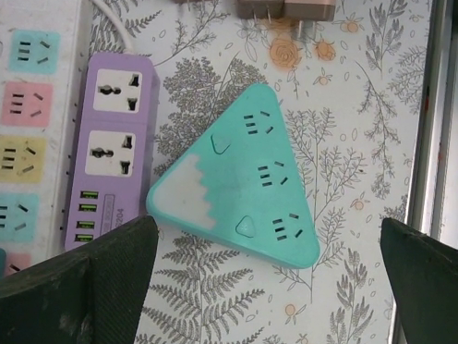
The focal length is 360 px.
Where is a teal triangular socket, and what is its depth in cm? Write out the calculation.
Pixel: (249, 178)
Edges: (198, 139), (319, 257)
Apparent size = √((319 - 198)² + (257 - 139)²) = 169 px
True size ≈ 12.8 cm
Depth = focal length × true size / apparent size = 360 × 12.8 / 169 = 27.3 cm
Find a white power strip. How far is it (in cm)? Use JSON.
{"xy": [28, 96], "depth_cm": 26.8}
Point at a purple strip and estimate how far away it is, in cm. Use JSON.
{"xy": [112, 141], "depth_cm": 27.1}
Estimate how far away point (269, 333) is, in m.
0.294
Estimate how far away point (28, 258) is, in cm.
25.1
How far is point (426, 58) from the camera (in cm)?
35.1
